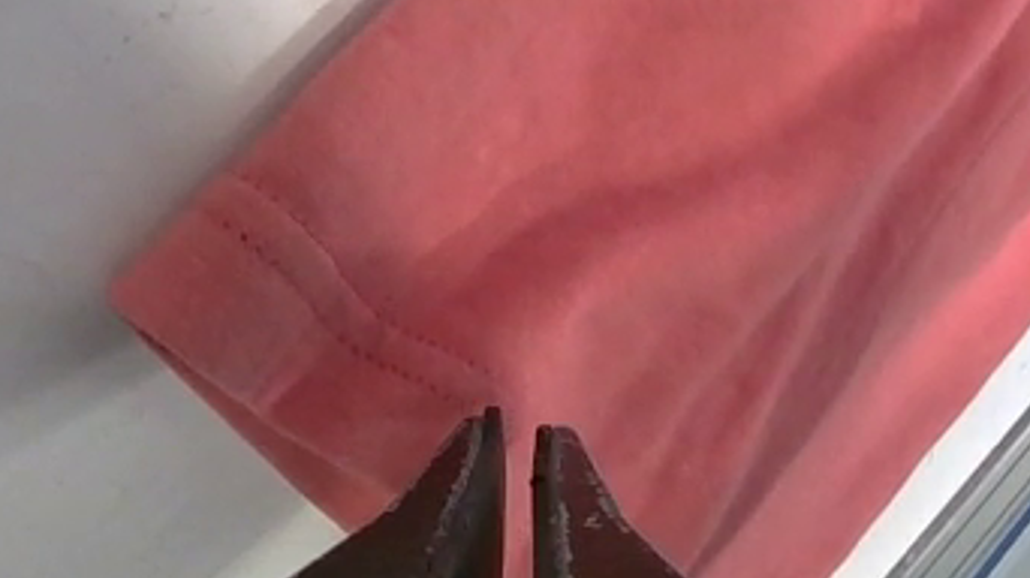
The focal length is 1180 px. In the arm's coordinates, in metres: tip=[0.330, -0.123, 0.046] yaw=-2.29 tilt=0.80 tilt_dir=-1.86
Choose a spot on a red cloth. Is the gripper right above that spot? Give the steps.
Red cloth: pixel (739, 133)
Going straight down, the gripper lands at: (363, 333)
Gap right in the image ≈ 0.080 m
Gap up in the image ≈ 0.007 m
Image right, in the arm's axes = (cos(yaw), sin(yaw)) = (cos(-2.29), sin(-2.29)) = (-0.659, -0.752)
Image up, in the arm's axes = (-sin(yaw), cos(yaw)) = (0.752, -0.659)
Move = gap right * image right + gap up * image up = 0.080 * (-0.659, -0.752) + 0.007 * (0.752, -0.659) = (-0.047, -0.065) m
New position = tip + move = (0.330, -0.123) + (-0.047, -0.065) = (0.283, -0.188) m
Distance to move = sqrt((-0.047)^2 + (-0.065)^2) = 0.080 m
Lined up (within 0.02 m)? 0.080 >= 0.02, so no
